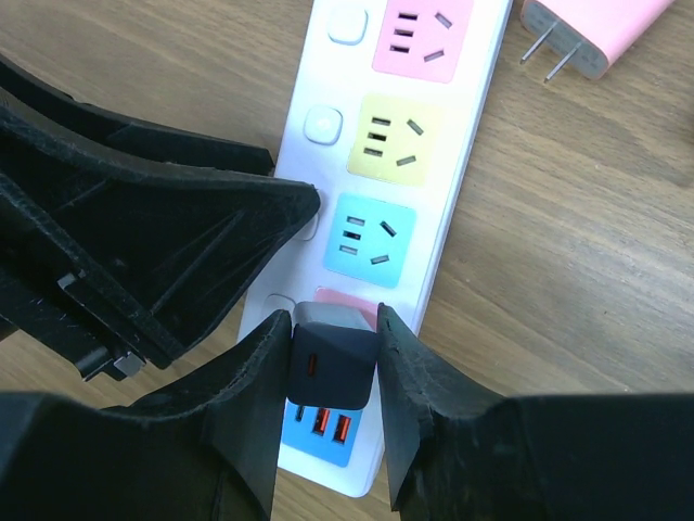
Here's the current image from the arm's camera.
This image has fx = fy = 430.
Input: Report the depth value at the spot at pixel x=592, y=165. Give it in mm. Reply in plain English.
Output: About 183 mm.
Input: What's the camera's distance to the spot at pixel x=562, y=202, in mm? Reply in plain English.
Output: That's 187 mm.
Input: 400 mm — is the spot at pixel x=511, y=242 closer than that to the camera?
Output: Yep.
